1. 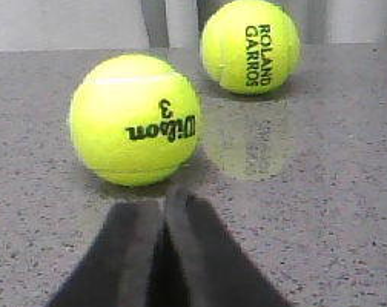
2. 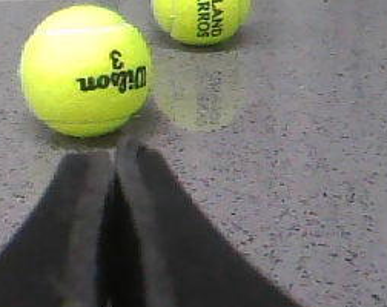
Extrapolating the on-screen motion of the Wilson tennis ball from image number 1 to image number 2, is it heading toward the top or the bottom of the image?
the top
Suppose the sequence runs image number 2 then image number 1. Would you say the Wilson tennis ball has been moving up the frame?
no
